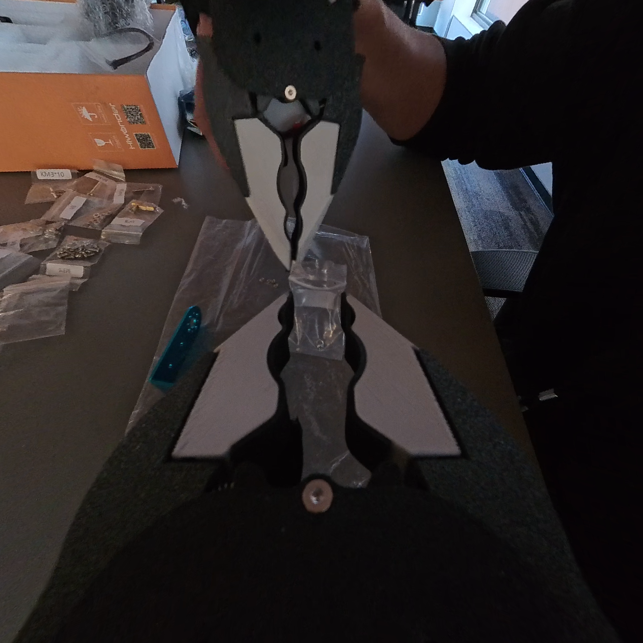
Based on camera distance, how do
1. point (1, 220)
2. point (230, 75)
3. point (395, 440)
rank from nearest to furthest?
1. point (395, 440)
2. point (230, 75)
3. point (1, 220)

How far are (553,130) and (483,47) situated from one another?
0.361 ft

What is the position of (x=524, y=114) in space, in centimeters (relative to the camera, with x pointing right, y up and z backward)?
(20.6, 21.1, -27.4)

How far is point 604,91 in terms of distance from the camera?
0.223 meters

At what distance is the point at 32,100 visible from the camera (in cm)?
25.2

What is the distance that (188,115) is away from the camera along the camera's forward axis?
0.366m

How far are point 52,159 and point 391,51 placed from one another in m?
0.370

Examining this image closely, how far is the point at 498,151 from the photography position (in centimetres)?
31.7

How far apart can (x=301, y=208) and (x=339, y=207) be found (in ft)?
0.469

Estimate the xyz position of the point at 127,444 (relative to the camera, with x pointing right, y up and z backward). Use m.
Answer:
(-0.046, -0.029, -0.064)

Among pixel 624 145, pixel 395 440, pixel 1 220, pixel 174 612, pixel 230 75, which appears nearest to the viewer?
pixel 174 612

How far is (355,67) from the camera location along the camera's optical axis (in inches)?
6.03

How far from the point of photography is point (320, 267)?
14.4 centimetres

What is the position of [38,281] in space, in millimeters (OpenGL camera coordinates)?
(-230, 32, -219)

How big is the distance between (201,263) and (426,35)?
316 millimetres

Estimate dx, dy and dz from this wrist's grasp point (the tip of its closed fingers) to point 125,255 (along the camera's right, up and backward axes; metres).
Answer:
(-0.179, 0.046, -0.093)

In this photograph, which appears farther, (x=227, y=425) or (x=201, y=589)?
(x=227, y=425)

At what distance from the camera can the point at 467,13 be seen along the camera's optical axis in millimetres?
3218

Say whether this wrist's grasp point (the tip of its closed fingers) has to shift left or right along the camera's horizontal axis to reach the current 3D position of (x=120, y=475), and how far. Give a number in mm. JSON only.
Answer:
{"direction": "left", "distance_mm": 44}

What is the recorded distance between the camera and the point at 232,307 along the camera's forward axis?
0.226 metres

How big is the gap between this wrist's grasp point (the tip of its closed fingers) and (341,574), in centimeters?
12.3

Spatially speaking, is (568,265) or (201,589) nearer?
(201,589)

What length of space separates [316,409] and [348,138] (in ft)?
0.587

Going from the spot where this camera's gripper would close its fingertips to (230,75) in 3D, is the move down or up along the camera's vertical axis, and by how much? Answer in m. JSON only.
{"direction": "up", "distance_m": 0.111}

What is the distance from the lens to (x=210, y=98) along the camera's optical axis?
142 millimetres

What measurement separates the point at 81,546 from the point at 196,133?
46.9 centimetres
